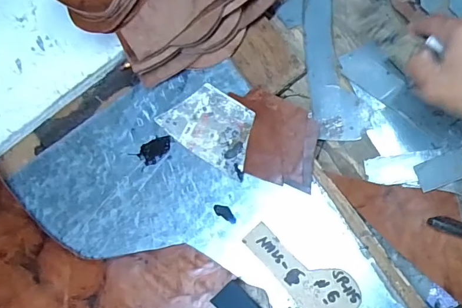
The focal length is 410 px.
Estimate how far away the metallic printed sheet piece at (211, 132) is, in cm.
44.7
